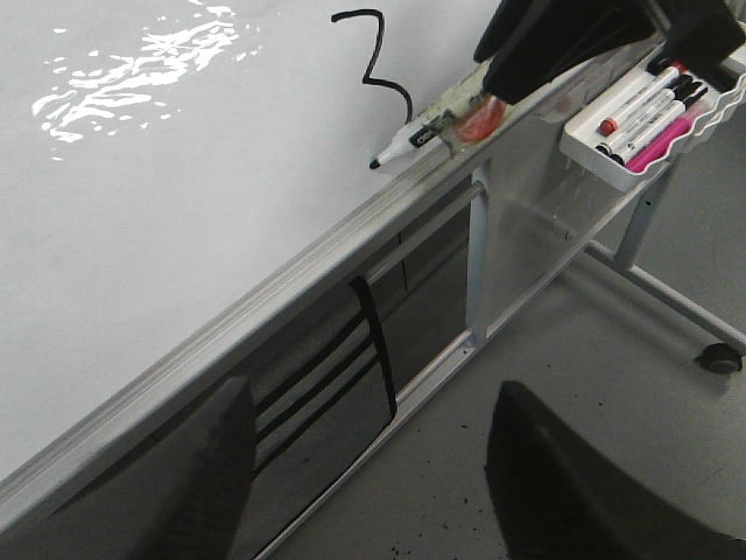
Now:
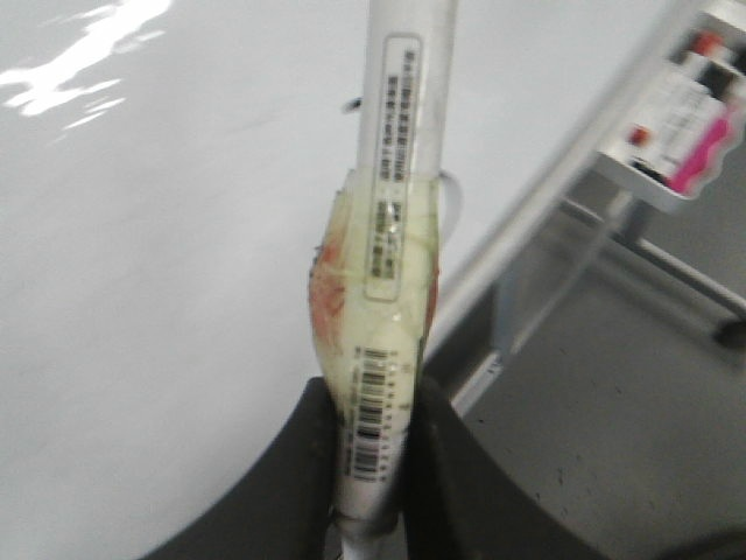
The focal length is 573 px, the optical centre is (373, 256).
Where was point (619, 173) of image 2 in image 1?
[583, 153]
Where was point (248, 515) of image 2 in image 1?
on the gripper
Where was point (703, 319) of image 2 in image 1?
[687, 342]
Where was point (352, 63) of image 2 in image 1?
out of view
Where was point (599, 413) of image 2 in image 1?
[580, 426]
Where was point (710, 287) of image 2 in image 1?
[697, 315]
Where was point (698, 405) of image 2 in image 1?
[678, 427]
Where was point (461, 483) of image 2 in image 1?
on the gripper
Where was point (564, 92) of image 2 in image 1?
hidden
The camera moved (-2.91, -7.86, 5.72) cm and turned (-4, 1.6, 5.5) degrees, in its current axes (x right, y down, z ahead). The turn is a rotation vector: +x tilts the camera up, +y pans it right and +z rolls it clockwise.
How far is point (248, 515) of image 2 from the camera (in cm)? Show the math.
Match in image 1: it moves with the camera, so can't triangulate
Depth ≈ 6.8 cm
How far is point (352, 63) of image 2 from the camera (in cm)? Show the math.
Match in image 1: out of view, so can't triangulate
Depth ≈ 22.8 cm
